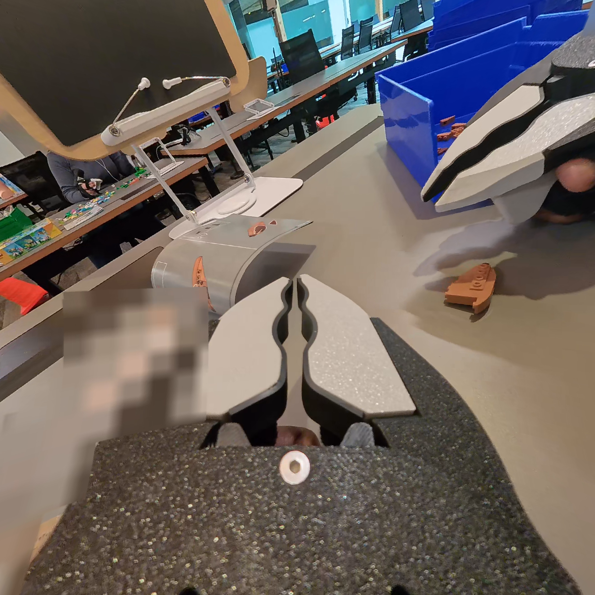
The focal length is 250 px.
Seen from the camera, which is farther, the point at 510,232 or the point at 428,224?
the point at 428,224

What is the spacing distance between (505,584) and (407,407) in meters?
0.031

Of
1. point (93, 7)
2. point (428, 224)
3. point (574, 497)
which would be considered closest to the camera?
point (574, 497)

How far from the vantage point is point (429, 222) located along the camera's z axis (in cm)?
26.9

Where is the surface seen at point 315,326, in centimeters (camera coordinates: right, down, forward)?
(0.7, 1.1, 9.2)

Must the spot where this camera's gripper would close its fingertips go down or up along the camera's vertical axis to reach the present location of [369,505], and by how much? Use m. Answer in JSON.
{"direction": "down", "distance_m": 0.047}

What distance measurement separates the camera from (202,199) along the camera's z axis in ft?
10.980

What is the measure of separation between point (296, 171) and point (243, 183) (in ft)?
0.396

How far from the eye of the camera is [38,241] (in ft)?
3.937

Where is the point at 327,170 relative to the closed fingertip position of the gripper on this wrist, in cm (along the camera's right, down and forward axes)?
(5.6, -22.3, 31.2)

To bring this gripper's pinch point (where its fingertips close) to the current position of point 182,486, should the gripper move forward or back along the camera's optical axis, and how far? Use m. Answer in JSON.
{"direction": "back", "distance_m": 0.097}

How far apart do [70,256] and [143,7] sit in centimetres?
142.4

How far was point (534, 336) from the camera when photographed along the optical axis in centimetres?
15.9

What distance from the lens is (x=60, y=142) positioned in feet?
1.016

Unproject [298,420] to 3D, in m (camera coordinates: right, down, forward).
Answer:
(0.001, 0.081, 0.165)

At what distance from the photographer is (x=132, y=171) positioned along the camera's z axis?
6.204 ft

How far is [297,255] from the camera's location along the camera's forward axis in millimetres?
298

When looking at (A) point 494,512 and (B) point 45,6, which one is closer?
(A) point 494,512

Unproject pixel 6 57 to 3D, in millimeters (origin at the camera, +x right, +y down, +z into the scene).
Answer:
(-318, -262, 273)

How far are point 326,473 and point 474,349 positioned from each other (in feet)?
0.526

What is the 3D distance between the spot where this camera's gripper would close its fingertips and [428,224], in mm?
199

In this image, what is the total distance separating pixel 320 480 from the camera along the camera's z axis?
4.8 centimetres

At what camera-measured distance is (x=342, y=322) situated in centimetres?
9.4

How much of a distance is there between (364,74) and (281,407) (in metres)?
3.154

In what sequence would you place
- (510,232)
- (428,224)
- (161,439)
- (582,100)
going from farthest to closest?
1. (428,224)
2. (510,232)
3. (582,100)
4. (161,439)

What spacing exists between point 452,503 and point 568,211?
0.745ft
